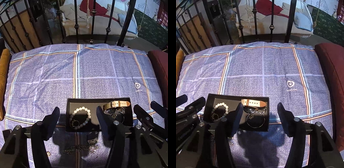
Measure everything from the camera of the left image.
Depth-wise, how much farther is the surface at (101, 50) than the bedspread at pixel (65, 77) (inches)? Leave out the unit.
2.5

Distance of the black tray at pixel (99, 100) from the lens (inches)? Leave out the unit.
9.1

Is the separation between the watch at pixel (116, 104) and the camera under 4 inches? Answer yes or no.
No.

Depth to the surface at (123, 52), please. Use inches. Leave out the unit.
14.4

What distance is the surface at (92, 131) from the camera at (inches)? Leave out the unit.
8.5

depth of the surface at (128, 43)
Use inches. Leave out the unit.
43.9

